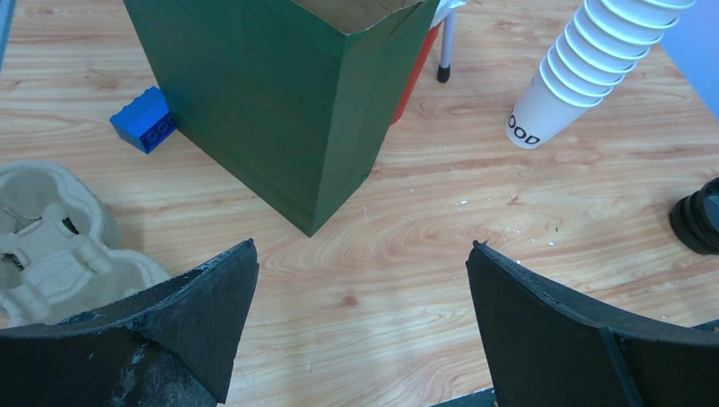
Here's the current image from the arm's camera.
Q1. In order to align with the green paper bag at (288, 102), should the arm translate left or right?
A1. Left!

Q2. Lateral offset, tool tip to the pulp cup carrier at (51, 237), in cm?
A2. 26.4 centimetres to the left or so.

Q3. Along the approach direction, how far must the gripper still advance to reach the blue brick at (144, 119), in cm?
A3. Around 24.1 centimetres forward.

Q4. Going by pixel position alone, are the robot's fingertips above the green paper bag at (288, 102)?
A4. No.

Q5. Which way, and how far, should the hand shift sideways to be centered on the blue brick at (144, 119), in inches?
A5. About 9.4 inches to the left.

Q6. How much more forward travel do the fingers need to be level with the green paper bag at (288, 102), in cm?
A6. Approx. 12.4 centimetres.

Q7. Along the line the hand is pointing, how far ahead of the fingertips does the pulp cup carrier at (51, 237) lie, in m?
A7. 0.090 metres ahead.

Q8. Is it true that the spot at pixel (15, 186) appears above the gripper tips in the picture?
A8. Yes.

